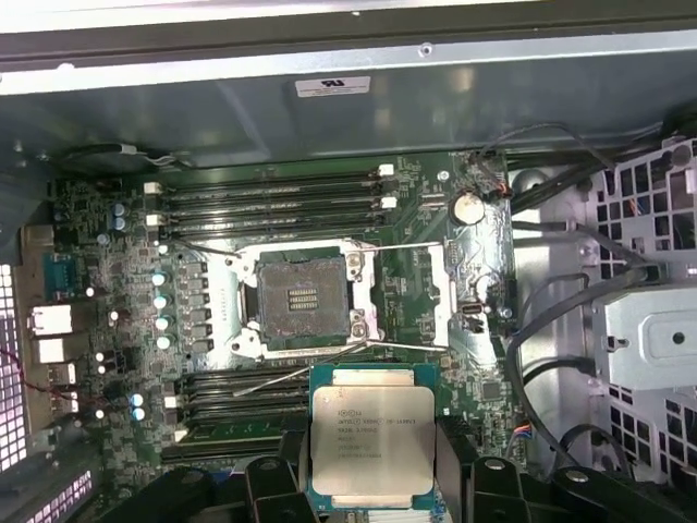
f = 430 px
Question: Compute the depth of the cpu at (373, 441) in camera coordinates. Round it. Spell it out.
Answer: six inches

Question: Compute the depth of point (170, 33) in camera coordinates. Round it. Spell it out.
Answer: five inches

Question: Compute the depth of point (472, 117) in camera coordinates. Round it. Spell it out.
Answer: nine inches

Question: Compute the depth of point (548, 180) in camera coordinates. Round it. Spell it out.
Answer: twelve inches

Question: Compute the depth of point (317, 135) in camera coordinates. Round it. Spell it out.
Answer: ten inches

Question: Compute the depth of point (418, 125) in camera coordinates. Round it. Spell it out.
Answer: nine inches

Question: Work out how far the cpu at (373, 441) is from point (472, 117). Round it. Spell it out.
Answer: seven inches

